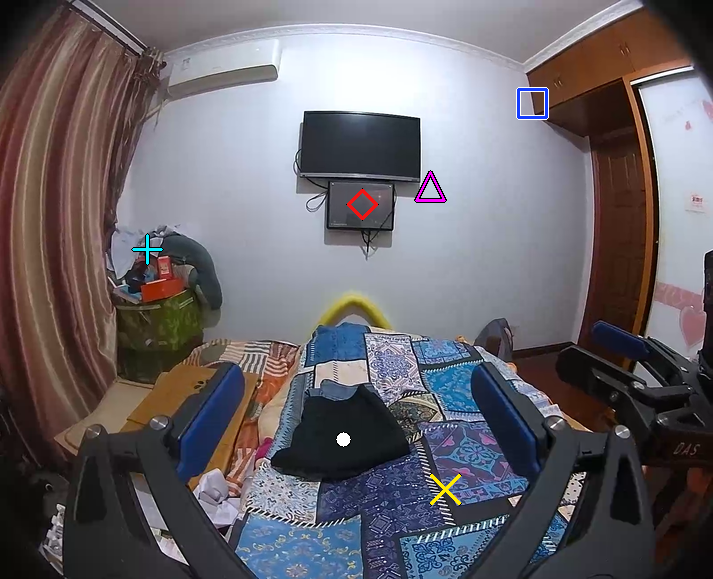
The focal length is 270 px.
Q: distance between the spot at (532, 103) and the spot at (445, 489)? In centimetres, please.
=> ~252 centimetres.
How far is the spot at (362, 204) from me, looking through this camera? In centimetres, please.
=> ~153 centimetres.
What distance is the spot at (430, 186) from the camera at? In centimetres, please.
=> ~160 centimetres.
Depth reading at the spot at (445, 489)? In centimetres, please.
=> ~32 centimetres.
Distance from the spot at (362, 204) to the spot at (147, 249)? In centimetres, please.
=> ~135 centimetres.
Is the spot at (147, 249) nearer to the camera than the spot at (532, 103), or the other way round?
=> The spot at (147, 249).
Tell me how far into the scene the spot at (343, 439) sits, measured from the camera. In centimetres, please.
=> ~47 centimetres.
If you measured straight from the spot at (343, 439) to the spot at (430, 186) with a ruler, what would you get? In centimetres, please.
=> ~154 centimetres.
